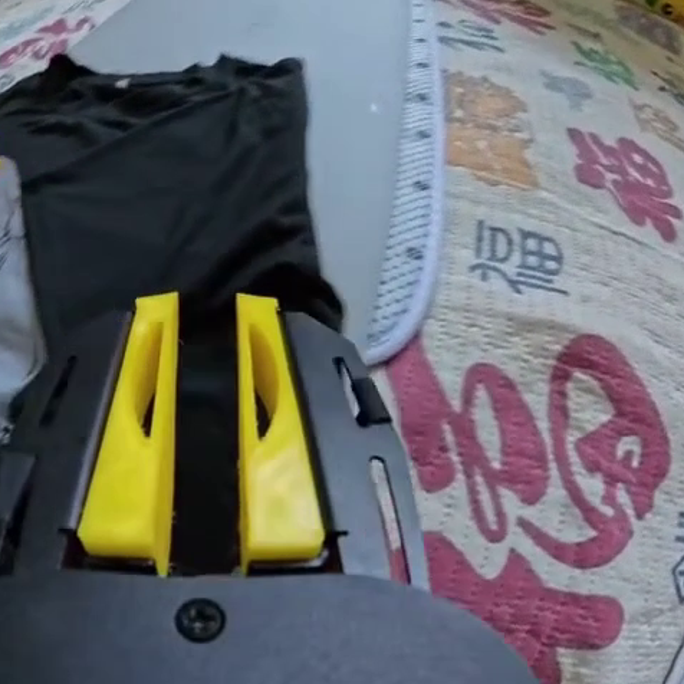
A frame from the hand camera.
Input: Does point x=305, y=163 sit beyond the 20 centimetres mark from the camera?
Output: Yes
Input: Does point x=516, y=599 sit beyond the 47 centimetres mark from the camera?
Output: No
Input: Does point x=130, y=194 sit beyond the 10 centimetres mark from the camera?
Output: Yes
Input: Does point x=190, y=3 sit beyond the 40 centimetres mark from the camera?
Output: Yes
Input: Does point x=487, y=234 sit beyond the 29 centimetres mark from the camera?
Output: Yes
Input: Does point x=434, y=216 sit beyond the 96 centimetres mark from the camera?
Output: No
